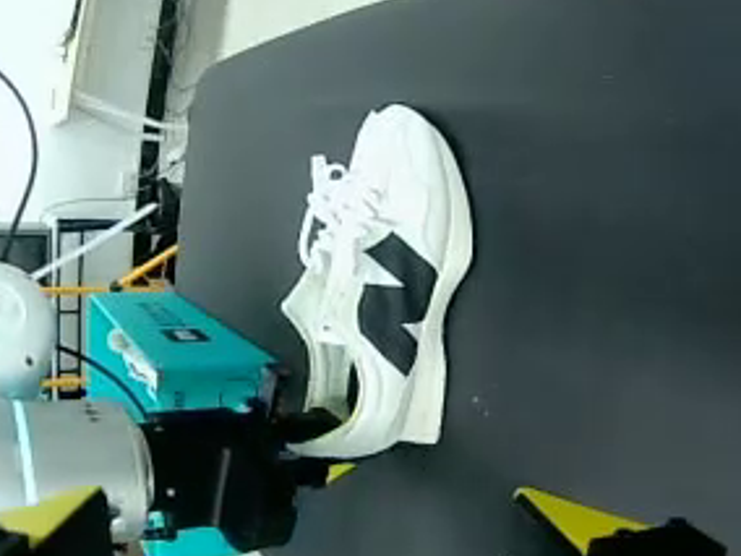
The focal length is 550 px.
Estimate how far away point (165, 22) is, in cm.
319.7
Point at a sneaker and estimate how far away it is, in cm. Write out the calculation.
Location: (382, 280)
Edge pixels: (344, 460), (407, 108)
Size in pixels = √((407 − 344)² + (460 − 108)²) = 358 px
Physical size ≈ 28.6 cm
Distance = focal length × physical size ÷ size in pixels = 550 × 28.6 ÷ 358 = 43.9 cm
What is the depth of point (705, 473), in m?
0.256
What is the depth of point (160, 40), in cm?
322.5
